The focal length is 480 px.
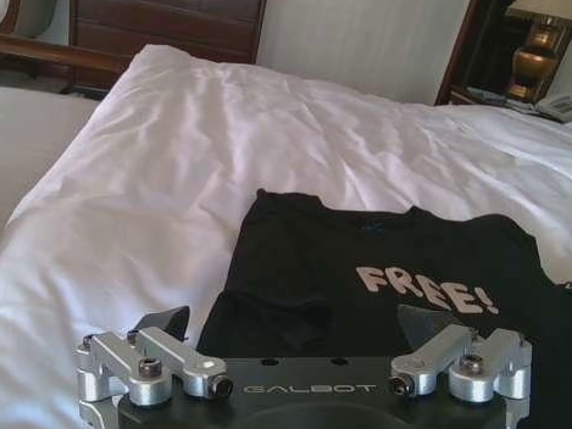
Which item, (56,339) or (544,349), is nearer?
(56,339)

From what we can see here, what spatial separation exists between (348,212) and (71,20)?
271.0 centimetres

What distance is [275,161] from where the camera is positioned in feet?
2.716

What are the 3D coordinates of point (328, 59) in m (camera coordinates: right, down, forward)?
(0.320, -1.176, 3.625)

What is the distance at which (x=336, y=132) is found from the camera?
1124mm

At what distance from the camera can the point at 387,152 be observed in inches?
40.93

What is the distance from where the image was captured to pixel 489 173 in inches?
42.82

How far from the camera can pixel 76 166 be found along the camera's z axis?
1.998 feet

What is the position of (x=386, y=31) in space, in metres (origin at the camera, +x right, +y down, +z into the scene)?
(0.748, -1.379, 3.607)

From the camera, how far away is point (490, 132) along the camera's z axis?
58.50 inches

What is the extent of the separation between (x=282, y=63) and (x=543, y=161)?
2.644 metres

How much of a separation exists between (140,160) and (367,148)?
53.5 cm

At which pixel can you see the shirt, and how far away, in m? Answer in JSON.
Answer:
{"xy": [389, 287], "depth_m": 0.544}

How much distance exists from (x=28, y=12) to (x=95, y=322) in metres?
2.885

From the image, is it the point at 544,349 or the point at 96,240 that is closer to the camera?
the point at 96,240

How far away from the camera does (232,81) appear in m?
1.377

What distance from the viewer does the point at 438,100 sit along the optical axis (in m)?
3.833

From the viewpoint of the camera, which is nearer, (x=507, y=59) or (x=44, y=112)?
(x=44, y=112)
